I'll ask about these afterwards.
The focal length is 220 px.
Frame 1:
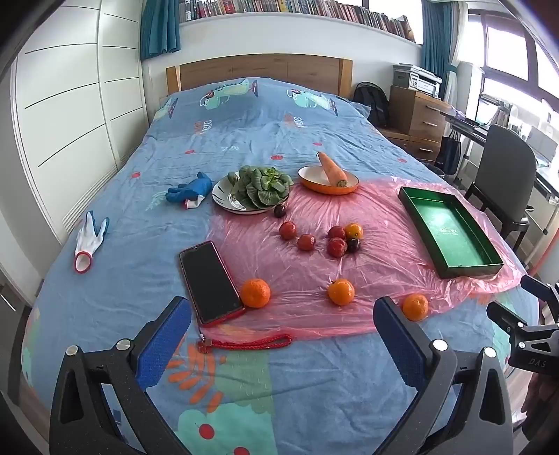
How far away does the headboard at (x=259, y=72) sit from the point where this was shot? 134.7 cm.
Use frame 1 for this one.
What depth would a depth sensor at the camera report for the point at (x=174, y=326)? 8.9 cm.
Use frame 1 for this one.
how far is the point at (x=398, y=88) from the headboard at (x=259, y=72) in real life 125.4 cm.
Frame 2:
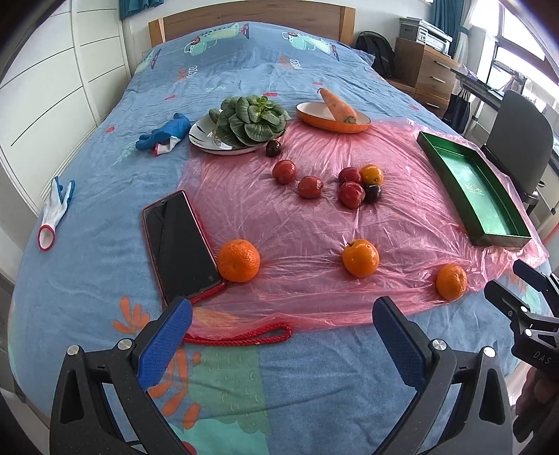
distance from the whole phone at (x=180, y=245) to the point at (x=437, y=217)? 36.1 cm.
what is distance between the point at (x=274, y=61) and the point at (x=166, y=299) 111.6 cm.
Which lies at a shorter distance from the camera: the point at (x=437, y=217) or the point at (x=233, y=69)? The point at (x=437, y=217).
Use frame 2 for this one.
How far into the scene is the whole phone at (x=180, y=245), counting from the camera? 24.0 cm.
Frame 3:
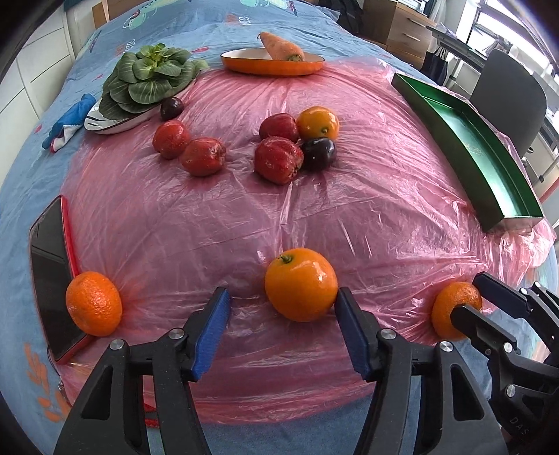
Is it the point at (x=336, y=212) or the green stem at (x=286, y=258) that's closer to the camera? The green stem at (x=286, y=258).
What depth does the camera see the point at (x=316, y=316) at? 10.4 cm.
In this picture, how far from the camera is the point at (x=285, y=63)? 22.2 cm.
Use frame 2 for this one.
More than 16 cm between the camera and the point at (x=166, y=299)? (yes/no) Yes.
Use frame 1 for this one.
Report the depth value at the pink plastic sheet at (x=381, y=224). 43.5 cm.
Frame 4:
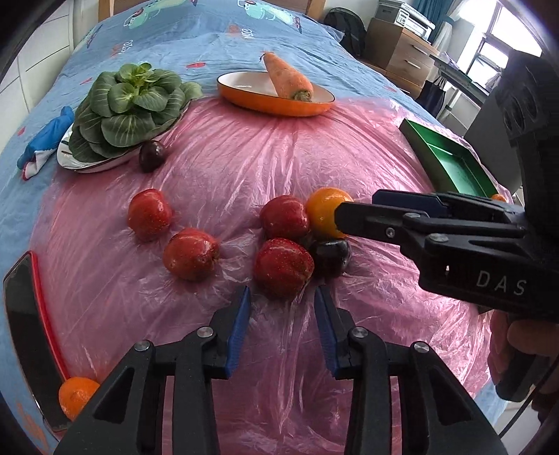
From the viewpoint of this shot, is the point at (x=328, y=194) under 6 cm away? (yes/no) No.
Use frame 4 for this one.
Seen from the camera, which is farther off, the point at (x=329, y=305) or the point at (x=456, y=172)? The point at (x=456, y=172).
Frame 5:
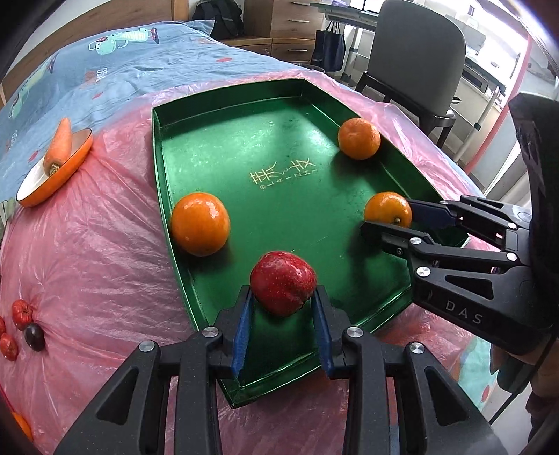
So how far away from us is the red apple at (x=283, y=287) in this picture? 10.4 cm.
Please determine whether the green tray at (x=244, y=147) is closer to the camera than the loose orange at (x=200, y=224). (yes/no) No.
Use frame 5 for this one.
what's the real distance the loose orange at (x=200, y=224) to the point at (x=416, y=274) 12.0 cm.
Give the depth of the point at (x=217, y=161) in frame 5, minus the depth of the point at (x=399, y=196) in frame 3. 4.3 cm.
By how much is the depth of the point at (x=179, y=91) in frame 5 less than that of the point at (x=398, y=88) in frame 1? 116.9 cm.
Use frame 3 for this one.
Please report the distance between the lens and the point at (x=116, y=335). 10.2 cm.
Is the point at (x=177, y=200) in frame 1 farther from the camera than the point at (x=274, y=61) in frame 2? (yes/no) No.
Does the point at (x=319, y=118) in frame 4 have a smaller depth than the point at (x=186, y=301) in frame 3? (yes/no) No.
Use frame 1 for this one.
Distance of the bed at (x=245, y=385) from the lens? 22.4 cm.
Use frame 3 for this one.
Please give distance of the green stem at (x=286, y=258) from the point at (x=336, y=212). 5.4 cm.
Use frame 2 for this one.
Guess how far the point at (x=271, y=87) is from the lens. 57.5 cm.
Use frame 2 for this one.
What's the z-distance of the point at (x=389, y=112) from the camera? 50.8 cm.
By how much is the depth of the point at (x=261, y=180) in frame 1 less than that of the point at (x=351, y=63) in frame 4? 13.4 cm.
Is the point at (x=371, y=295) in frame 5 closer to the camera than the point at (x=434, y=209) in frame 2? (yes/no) Yes.
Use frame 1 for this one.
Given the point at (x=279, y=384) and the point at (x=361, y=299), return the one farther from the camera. The point at (x=361, y=299).
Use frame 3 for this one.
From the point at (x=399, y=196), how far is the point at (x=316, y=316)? 11.2 cm.
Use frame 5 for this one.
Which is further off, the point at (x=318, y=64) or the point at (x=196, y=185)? The point at (x=318, y=64).
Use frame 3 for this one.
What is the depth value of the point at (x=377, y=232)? 13.4 cm.
